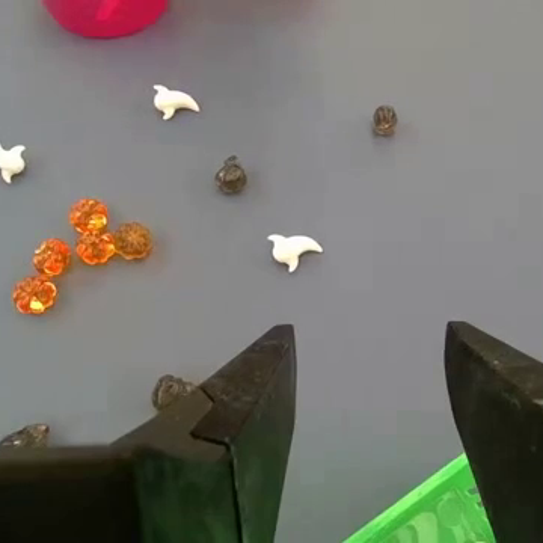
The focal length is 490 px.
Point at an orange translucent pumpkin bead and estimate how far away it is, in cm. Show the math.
Pixel: (88, 211)
Endpoints: (70, 216), (107, 216)
Span in the image = 107 − 70 = 37 px
Real span ≈ 2.4 cm
Depth = focal length × real span / span in the image = 490 × 2.4 / 37 = 31.8 cm
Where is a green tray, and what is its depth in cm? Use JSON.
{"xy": [436, 515], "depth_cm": 22.8}
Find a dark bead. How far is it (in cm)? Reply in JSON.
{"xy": [231, 178], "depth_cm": 32.9}
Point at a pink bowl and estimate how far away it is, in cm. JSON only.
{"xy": [98, 23], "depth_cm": 38.5}
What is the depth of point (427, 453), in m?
0.265
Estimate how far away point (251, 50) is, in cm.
39.8
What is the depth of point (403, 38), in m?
0.412
